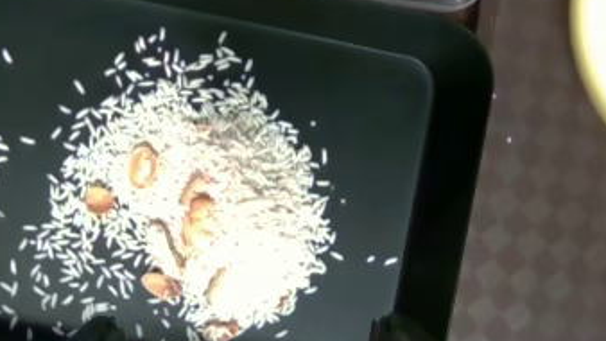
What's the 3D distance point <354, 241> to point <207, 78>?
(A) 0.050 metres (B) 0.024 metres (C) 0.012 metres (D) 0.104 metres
(D)
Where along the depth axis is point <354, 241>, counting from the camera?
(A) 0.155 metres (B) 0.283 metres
(B)
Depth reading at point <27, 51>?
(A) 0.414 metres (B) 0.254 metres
(B)
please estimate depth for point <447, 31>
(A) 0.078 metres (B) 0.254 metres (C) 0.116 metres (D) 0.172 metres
(B)
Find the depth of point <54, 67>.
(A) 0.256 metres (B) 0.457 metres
(A)
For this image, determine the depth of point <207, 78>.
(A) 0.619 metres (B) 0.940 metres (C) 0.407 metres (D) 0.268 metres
(D)
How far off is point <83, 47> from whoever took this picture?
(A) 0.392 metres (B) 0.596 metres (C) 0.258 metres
(C)
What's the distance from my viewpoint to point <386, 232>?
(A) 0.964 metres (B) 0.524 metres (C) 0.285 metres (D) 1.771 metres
(C)
